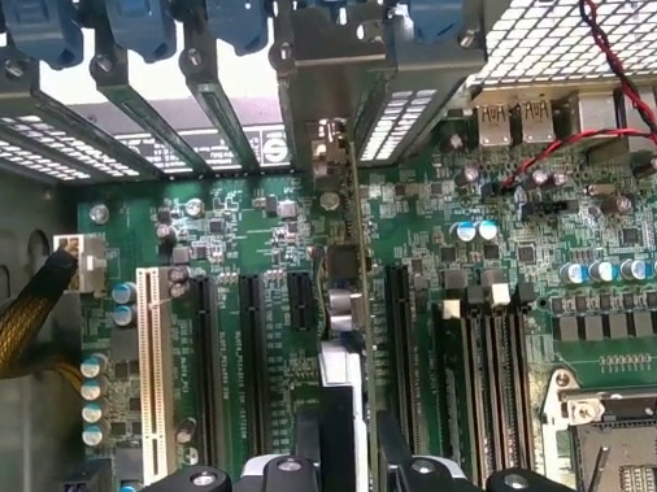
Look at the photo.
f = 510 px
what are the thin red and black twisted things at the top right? wires
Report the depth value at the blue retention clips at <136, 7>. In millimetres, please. about 97 millimeters
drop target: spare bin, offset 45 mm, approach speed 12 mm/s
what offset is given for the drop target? 45 mm
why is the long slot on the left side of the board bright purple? it's not purple, it's off-white
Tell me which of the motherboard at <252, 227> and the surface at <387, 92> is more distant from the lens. the motherboard at <252, 227>
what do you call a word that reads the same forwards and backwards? a palindrome
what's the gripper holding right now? an upright circuit card
